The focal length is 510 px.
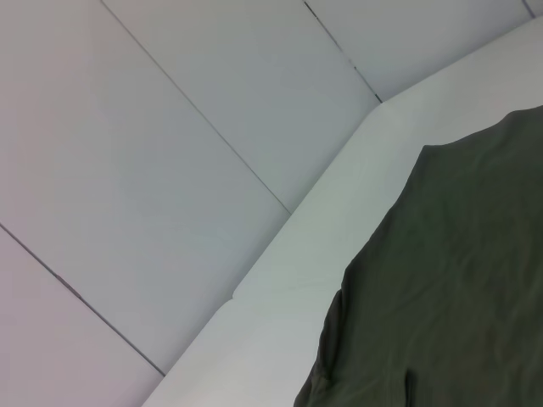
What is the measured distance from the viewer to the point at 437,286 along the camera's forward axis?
1.550ft

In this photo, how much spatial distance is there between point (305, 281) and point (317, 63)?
615 mm

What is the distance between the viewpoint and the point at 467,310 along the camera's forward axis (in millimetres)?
416

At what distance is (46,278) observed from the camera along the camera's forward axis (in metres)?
0.763

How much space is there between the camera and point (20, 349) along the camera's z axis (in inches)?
28.61

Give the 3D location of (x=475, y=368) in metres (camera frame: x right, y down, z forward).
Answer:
(0.139, 0.113, 0.363)

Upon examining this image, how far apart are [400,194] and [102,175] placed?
473 mm

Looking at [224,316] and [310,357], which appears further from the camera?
[224,316]

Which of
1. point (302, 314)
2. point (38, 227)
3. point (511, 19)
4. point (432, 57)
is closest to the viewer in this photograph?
point (302, 314)

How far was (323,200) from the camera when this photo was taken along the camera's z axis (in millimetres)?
927

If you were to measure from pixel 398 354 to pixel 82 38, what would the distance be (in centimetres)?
72.4

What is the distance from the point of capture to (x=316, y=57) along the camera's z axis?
3.754 feet

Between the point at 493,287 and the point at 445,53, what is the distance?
735mm

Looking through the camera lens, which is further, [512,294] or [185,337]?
[185,337]

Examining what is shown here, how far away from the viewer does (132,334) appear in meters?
0.816

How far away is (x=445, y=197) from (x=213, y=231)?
0.457 m

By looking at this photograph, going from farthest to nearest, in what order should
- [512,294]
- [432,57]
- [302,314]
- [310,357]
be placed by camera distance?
[432,57]
[302,314]
[310,357]
[512,294]

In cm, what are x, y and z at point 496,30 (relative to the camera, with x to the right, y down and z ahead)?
(39.9, -31.7, 93.8)

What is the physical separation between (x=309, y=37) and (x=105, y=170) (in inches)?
21.90

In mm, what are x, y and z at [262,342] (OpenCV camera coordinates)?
(-17, 172, 646)

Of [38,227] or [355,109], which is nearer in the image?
[38,227]

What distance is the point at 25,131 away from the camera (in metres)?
0.784

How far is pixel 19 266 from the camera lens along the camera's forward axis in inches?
29.36
